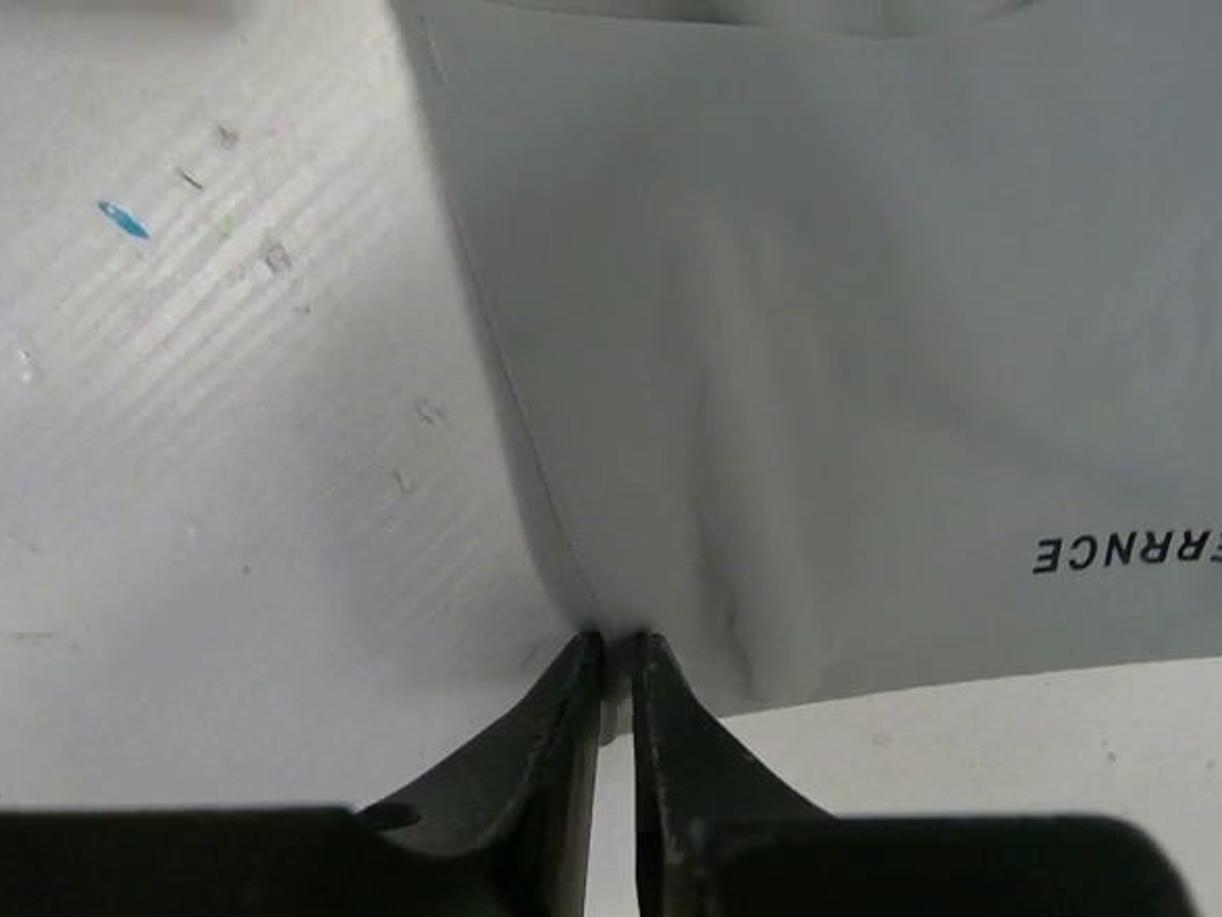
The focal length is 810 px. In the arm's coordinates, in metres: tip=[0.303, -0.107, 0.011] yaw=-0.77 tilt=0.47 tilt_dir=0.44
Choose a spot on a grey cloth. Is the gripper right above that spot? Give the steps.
Grey cloth: pixel (907, 344)
Spot straight below the gripper: (616, 630)
Gap right in the picture ≈ 0.052 m
Gap up in the picture ≈ 0.051 m
Picture right, in the arm's axes = (cos(yaw), sin(yaw)) = (cos(-0.77), sin(-0.77)) = (0.718, -0.696)
Picture up, in the arm's axes = (-sin(yaw), cos(yaw)) = (0.696, 0.718)
Move = gap right × picture right + gap up × picture up = 0.052 × (0.718, -0.696) + 0.051 × (0.696, 0.718) = (0.073, 0.000) m
Target = tip + move = (0.303, -0.107) + (0.073, 0.000) = (0.376, -0.107) m
Distance to move = √(0.073² + 0.000²) = 0.073 m
Lined up (within 0.02 m)? 0.073 ≥ 0.02, so no
